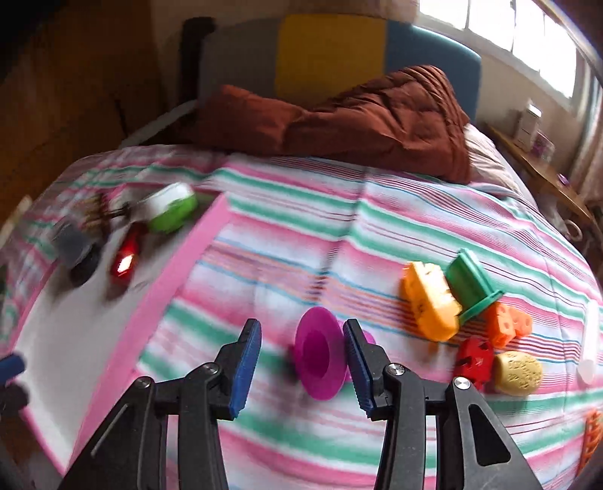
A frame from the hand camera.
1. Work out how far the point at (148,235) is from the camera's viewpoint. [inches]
~8.4 in
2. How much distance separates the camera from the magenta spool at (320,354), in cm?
~12.4 cm
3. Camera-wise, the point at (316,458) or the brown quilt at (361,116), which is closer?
the point at (316,458)
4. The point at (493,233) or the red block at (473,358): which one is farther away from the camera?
the point at (493,233)
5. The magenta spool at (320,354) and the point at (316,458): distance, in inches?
~2.9 in
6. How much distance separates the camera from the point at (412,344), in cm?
~15.9 cm
